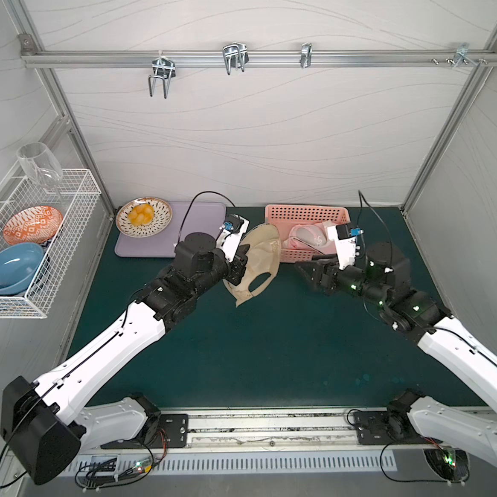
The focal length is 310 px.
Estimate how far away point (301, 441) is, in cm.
74.1
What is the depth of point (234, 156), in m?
1.103
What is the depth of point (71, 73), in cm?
87.0
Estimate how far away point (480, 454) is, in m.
0.513
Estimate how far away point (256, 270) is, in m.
0.933
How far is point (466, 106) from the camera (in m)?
0.925
